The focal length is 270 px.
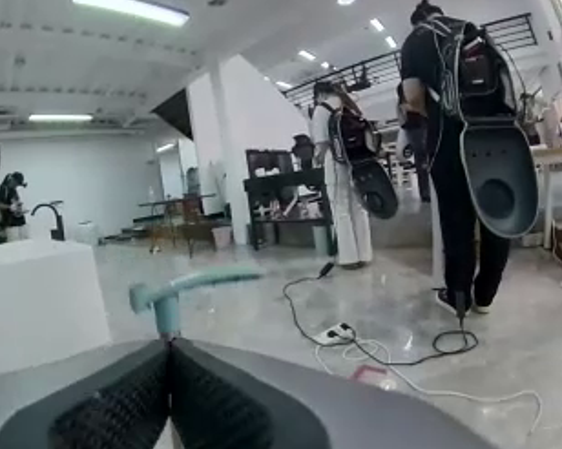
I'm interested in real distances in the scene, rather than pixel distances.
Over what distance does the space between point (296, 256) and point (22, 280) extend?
2493mm

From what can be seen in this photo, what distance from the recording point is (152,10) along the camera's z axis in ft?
6.52

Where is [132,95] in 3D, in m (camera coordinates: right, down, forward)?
(-2.769, -2.591, 4.501)

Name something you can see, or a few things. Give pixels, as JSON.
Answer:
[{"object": "teal grip", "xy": [199, 281]}]

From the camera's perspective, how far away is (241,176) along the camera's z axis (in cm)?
400.9

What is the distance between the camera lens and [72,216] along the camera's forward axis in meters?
4.50

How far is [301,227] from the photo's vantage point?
3472 mm

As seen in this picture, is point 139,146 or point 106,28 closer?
point 106,28

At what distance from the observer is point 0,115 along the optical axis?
2.90 metres

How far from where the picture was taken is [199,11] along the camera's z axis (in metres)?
2.72

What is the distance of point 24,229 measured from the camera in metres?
2.80

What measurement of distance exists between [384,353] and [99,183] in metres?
5.81

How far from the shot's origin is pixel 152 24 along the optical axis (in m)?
2.64

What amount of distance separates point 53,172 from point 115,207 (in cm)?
157.4

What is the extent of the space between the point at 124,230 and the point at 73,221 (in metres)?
1.16

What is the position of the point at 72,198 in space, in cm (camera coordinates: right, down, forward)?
(-419.4, -50.2, 448.0)

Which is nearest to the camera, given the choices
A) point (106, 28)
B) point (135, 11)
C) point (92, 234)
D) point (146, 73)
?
point (135, 11)

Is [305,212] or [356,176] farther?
[305,212]
